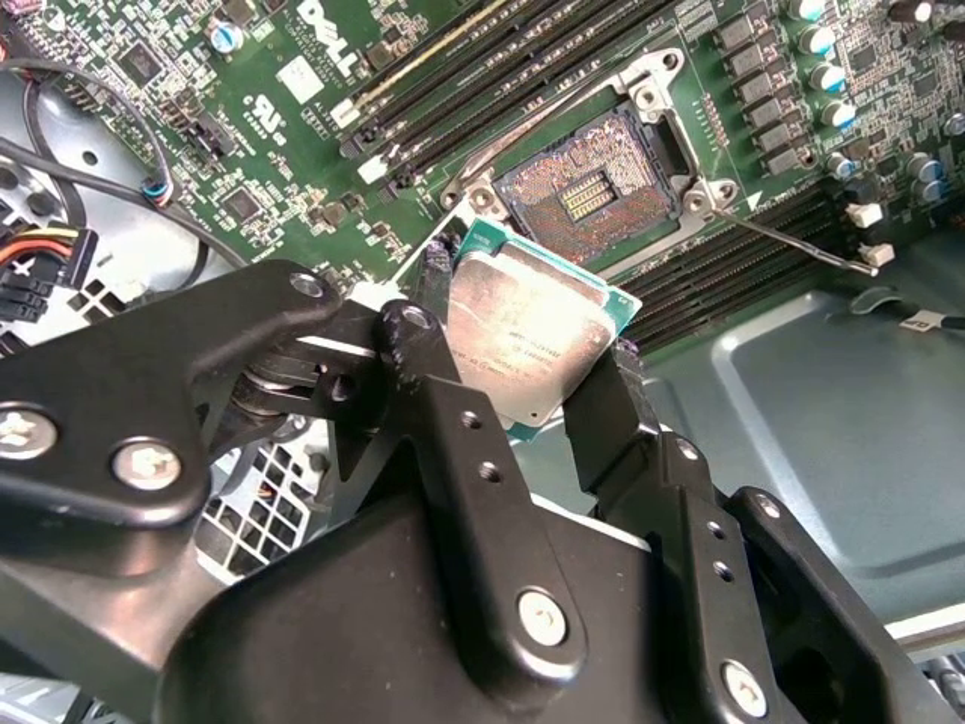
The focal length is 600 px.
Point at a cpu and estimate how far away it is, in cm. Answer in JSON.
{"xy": [531, 340], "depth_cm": 14.7}
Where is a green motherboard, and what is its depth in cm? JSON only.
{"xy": [302, 138], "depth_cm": 22.8}
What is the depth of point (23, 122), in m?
0.223
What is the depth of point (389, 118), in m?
0.218
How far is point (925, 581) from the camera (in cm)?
17.1
